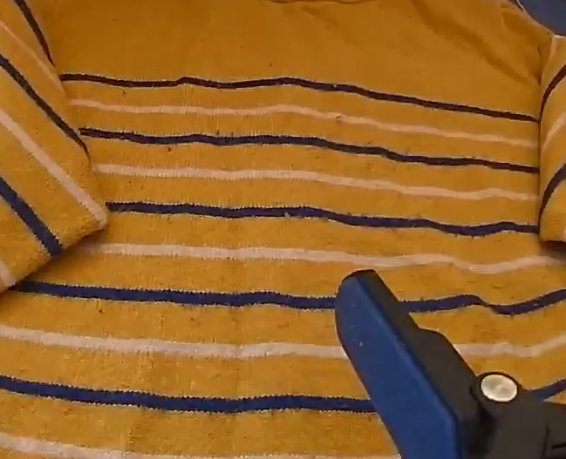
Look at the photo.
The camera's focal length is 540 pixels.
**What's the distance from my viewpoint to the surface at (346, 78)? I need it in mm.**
283 mm

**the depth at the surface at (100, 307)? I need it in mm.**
182 mm

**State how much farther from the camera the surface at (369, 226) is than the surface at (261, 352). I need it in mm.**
46 mm

